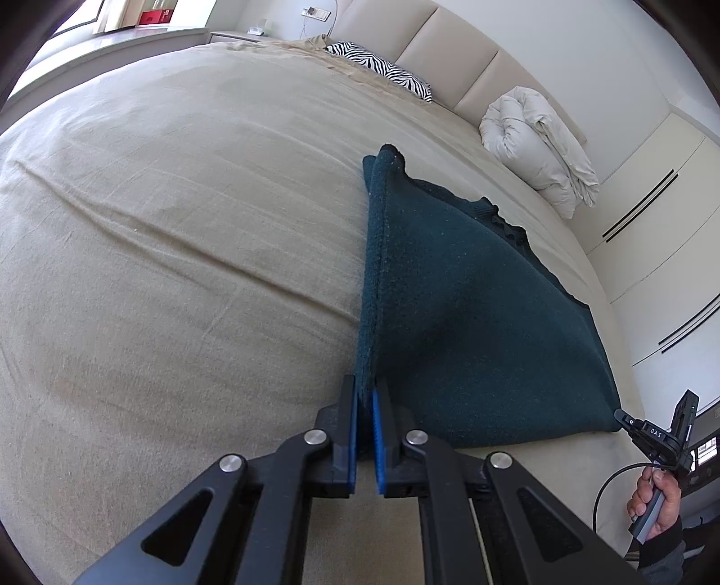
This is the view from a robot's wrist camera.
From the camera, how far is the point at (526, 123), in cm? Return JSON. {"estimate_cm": 87.3}
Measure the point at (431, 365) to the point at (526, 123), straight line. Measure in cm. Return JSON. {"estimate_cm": 135.0}
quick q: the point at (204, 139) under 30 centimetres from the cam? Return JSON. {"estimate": true}
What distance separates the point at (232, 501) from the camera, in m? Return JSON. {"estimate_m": 0.050}
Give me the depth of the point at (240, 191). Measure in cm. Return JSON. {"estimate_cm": 13.6}
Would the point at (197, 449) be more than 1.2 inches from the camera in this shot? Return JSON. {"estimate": true}
